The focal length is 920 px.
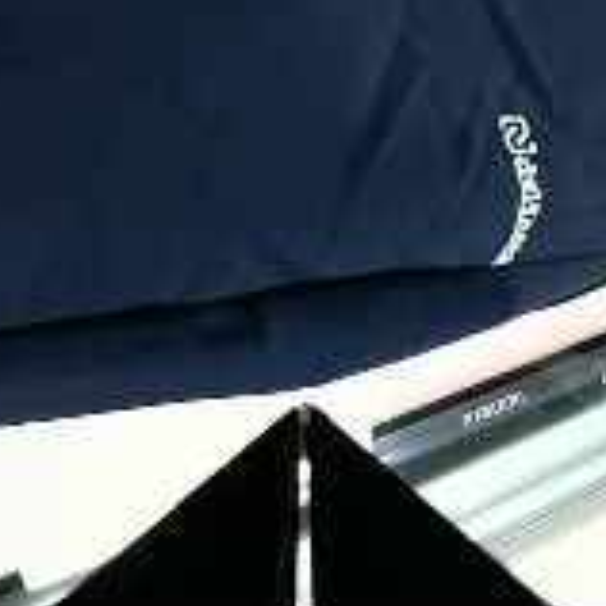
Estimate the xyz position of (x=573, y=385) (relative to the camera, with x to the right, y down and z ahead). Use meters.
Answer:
(0.108, 0.033, 0.370)

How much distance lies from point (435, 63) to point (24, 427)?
0.162 metres

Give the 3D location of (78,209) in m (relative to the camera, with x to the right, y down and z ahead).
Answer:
(-0.057, -0.024, 0.234)

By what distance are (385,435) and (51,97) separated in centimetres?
16.8

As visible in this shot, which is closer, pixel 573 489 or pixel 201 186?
pixel 201 186

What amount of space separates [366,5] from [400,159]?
4.6cm

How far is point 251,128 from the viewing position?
0.830ft

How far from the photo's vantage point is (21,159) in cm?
22.4

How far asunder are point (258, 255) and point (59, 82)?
0.073 m

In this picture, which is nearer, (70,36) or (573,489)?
(70,36)

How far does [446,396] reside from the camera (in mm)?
339

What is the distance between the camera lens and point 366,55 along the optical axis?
0.265m

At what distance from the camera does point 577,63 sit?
30.7 cm

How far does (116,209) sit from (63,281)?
0.023m

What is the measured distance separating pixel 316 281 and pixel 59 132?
91 mm

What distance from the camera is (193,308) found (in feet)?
0.870

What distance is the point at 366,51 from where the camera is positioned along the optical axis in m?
0.264

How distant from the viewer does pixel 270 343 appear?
27.5 centimetres

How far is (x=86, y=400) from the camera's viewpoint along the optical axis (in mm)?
255

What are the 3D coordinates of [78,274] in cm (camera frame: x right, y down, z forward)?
(-5.8, -0.8, 23.9)

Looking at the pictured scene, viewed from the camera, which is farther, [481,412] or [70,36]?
[481,412]
